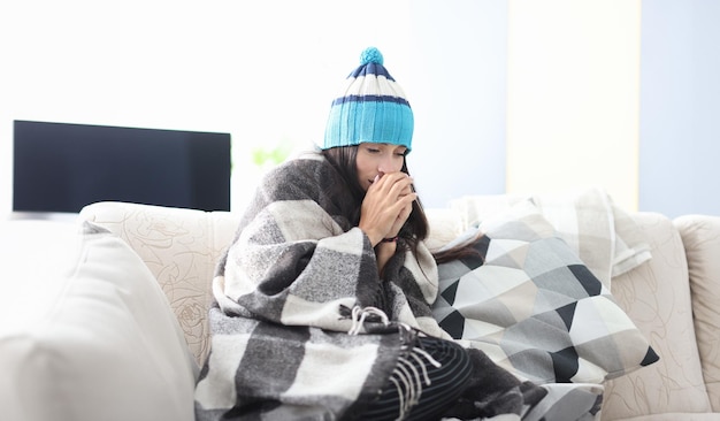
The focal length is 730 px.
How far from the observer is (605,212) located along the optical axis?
1.95 m

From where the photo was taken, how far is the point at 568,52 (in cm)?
348

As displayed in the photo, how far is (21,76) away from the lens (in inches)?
134

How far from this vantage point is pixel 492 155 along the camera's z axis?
3.88 m

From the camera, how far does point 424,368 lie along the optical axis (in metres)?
1.16

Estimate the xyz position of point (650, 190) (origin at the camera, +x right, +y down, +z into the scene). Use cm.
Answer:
(122, -8, 307)

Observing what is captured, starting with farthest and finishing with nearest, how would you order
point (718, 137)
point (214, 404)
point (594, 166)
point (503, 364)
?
point (594, 166)
point (718, 137)
point (503, 364)
point (214, 404)

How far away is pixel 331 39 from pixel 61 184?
197 cm

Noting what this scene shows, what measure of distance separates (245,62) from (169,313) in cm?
283

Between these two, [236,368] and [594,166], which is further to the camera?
[594,166]

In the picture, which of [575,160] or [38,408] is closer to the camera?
[38,408]

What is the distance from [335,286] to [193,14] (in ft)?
9.11

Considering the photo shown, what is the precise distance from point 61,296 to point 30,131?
163 cm

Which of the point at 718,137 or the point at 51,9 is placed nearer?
the point at 718,137

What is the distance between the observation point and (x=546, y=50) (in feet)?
11.8

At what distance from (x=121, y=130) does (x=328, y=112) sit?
0.95m

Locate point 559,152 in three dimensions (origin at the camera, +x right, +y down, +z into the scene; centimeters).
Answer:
(96, -28, 354)

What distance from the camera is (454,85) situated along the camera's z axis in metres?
3.84

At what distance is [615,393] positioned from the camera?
72.9 inches

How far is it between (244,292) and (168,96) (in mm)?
2546

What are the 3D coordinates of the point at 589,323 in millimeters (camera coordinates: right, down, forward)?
(522, 258, 1667)

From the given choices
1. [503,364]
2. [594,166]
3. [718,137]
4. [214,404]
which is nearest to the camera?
[214,404]

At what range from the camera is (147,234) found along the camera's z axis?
1665mm
